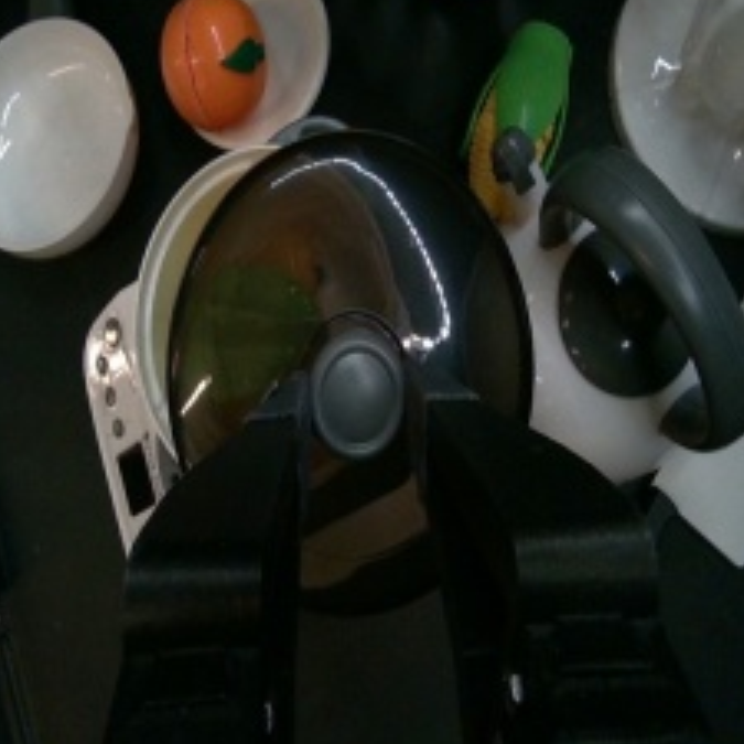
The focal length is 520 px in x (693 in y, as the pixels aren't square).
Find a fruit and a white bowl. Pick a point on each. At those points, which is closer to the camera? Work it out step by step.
Fruit: pixel (213, 57), depth ≈ 25.5 cm
White bowl: pixel (41, 133), depth ≈ 32.4 cm
Compare the depths: 25.5 < 32.4
Closer: fruit
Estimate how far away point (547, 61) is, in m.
0.254
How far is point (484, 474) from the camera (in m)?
0.087
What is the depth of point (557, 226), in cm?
21.3
